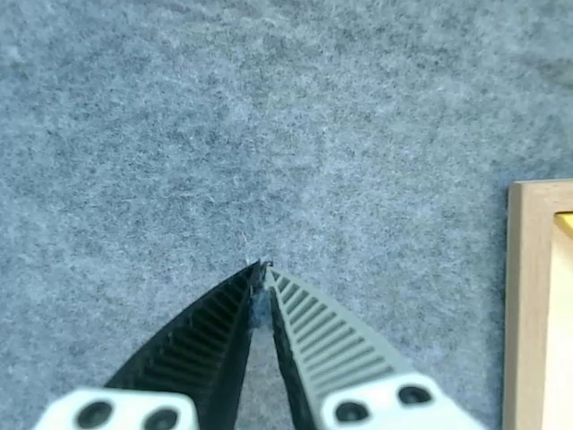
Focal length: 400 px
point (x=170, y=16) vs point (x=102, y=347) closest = point (x=170, y=16)
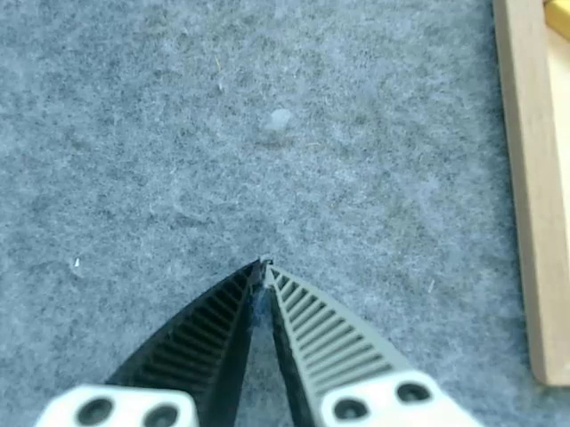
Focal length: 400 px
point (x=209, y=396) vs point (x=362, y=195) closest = point (x=209, y=396)
